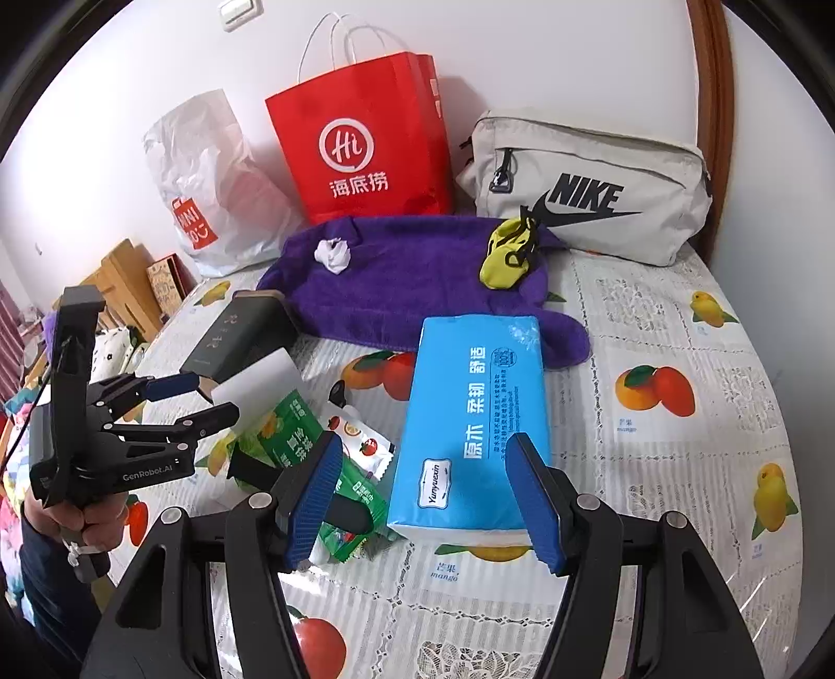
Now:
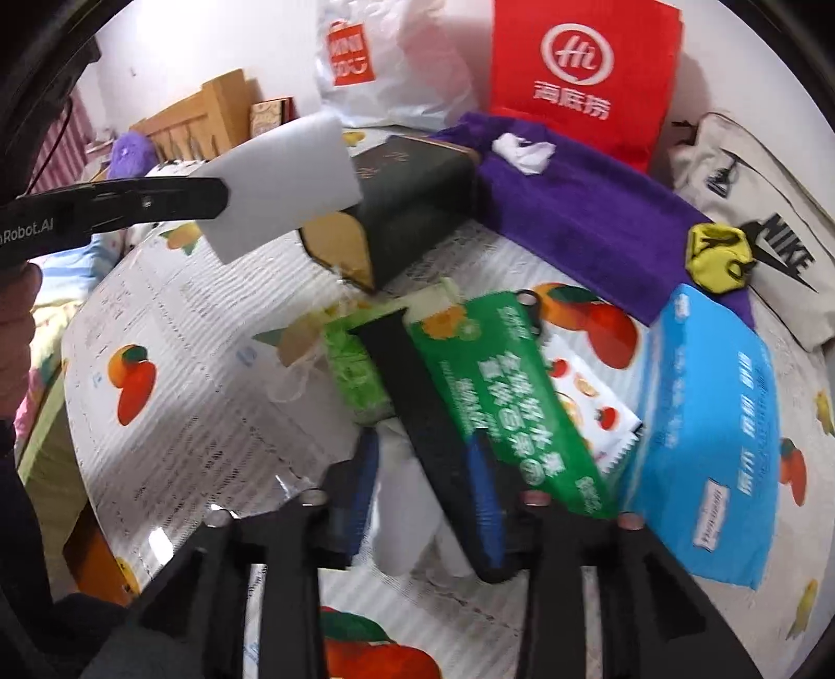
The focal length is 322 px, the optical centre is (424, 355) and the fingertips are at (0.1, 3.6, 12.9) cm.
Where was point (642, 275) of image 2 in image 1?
[409, 325]
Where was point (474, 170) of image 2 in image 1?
[283, 304]
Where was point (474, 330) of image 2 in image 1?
[281, 424]
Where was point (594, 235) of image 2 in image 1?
[369, 312]
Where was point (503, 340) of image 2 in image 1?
[294, 422]
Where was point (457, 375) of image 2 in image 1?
[279, 454]
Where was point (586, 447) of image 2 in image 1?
[358, 471]
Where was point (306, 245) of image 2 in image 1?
[206, 397]
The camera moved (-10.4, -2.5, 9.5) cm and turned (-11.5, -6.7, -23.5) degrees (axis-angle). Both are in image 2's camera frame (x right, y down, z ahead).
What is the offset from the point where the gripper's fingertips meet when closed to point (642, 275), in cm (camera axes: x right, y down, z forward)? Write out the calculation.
In image 1: (409, 325)
Lens distortion: too large to triangulate
Depth by eye ≈ 17.4 cm
Right of the camera ≈ 14.6 cm
Down from the camera ≈ -5.4 cm
Offset = (right, down, depth) - fingertips = (14.6, -5.4, 17.4) - (0.1, 3.6, 12.9) = (14.5, -9.0, 4.5) cm
Between the fingers? no
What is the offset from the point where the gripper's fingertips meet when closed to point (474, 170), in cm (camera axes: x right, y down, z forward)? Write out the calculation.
In image 1: (283, 304)
Lens distortion: too large to triangulate
Depth by eye ≈ 20.6 cm
Right of the camera ≈ 3.7 cm
Down from the camera ≈ -13.6 cm
Offset = (right, down, depth) - fingertips = (3.7, -13.6, 20.6) - (0.1, 3.6, 12.9) = (3.6, -17.2, 7.7) cm
Between the fingers? no
